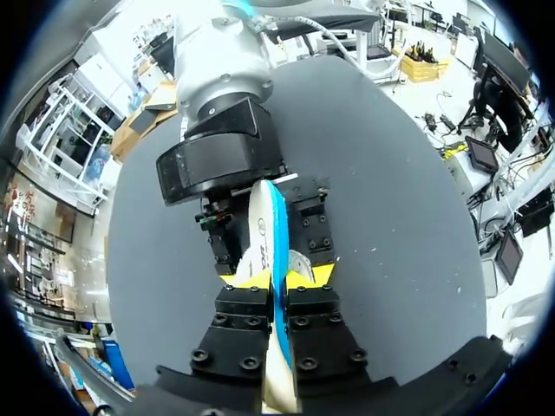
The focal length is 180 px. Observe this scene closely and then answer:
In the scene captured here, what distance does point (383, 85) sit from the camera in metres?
1.23

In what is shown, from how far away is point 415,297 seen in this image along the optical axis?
0.443 feet

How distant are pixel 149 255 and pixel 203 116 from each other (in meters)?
0.25

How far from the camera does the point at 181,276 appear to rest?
21.4cm

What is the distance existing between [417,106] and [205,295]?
1.82 meters

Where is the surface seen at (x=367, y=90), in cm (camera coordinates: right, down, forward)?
(15.5, -19.9, 25.2)

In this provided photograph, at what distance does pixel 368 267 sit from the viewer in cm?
16.4

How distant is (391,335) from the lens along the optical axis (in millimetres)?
127

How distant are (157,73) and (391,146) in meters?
3.81

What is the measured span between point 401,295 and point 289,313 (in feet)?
0.49

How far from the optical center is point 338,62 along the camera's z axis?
30.5cm

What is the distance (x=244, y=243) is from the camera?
0.682 ft

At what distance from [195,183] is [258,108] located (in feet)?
0.28

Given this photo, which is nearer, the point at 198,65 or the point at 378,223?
the point at 198,65

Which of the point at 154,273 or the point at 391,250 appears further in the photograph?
the point at 154,273

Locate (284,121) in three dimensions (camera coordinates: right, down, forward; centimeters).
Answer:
(0.9, -12.7, 26.5)

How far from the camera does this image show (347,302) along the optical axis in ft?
0.51

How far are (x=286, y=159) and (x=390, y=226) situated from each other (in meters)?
0.15

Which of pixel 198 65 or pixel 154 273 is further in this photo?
pixel 154 273

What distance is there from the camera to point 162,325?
0.19m

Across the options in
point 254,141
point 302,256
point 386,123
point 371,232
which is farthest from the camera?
point 386,123

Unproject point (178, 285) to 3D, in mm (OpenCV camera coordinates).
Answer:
(-142, 115, 210)

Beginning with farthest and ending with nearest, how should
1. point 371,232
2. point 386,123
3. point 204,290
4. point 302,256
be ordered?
point 386,123, point 204,290, point 371,232, point 302,256
